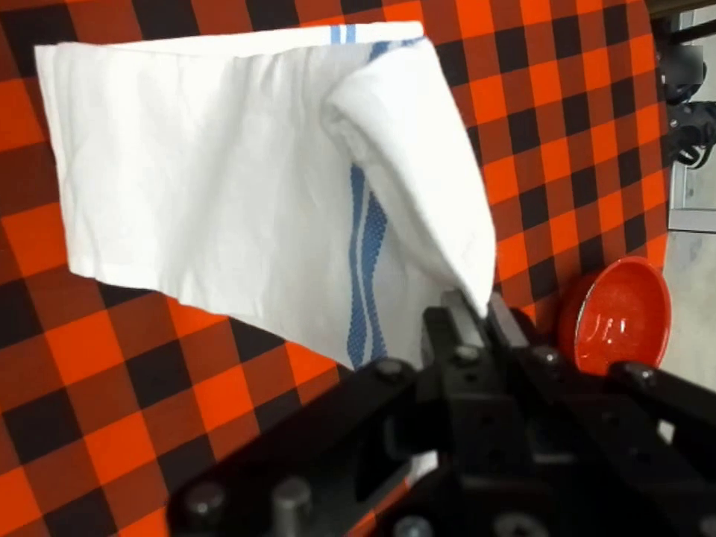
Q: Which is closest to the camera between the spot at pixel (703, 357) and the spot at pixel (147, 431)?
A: the spot at pixel (147, 431)
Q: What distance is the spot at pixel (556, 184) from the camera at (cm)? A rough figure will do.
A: ~59 centimeters
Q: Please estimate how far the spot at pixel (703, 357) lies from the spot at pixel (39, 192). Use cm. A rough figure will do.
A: ~245 centimeters
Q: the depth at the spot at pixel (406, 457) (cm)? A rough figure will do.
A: ~12 centimeters
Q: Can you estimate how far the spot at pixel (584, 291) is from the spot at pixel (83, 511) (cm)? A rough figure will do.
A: ~50 centimeters
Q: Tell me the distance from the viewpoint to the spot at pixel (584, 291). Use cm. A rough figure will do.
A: ~58 centimeters
